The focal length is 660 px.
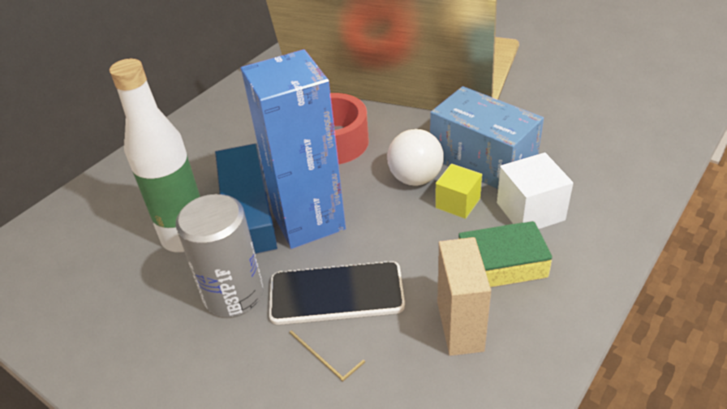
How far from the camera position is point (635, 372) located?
1647mm

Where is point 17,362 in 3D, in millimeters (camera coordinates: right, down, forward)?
(-354, 161, 671)

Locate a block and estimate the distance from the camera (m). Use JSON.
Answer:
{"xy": [248, 191], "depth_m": 0.776}

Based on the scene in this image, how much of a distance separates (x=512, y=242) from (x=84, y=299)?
473 millimetres

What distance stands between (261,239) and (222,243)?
12.7 cm

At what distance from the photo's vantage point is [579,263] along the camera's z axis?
71.9cm

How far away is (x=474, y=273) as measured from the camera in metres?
0.594

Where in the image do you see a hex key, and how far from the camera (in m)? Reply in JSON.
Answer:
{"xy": [324, 362], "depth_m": 0.643}

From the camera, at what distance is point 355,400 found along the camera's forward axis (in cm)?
61.5

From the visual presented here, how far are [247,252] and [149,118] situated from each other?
0.168 meters

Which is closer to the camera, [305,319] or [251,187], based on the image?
[305,319]

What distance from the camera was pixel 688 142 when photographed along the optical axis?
85.6cm

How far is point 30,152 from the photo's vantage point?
3.171ft

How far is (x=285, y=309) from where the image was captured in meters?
0.688

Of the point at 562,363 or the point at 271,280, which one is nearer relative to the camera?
the point at 562,363

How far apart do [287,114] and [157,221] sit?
21.5 cm

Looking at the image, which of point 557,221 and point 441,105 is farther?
point 441,105

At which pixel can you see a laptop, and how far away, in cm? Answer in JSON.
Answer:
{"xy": [398, 46], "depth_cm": 86.8}

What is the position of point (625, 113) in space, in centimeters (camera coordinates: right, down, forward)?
(36.3, -12.7, 91.0)

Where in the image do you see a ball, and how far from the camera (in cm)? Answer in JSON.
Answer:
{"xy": [415, 157], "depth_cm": 78.1}

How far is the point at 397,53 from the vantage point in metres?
0.879
